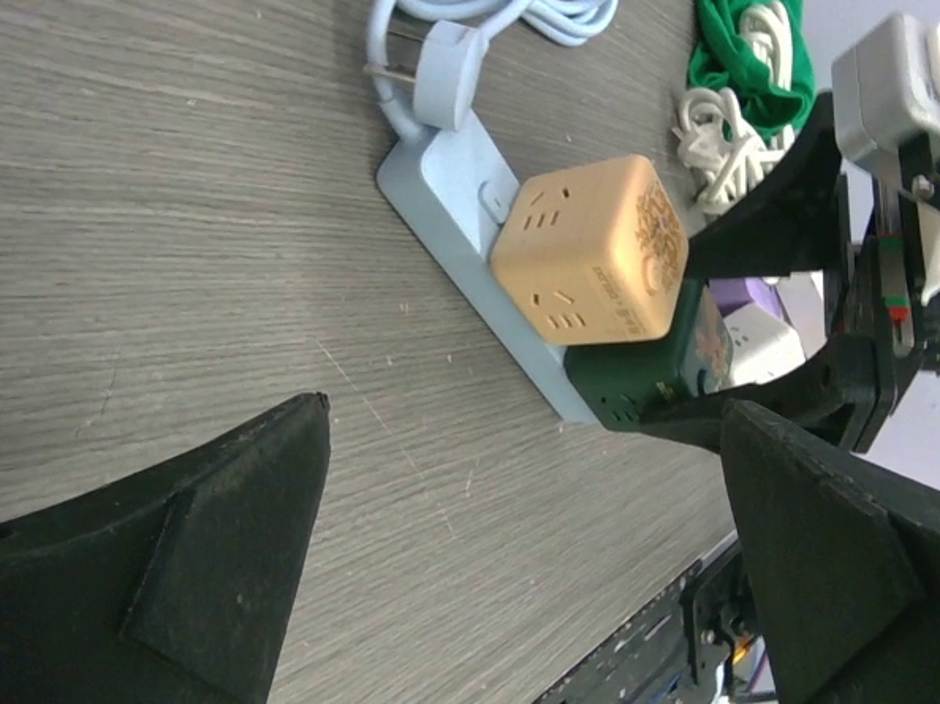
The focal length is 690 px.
Question: Hey, is the hand aimed at the green charger seen at (630, 378) to within about 5.1 cm? Answer yes or no.
Answer: no

Question: The green charger seen at (630, 378) is how far from the camera?
Answer: approx. 29.5 cm

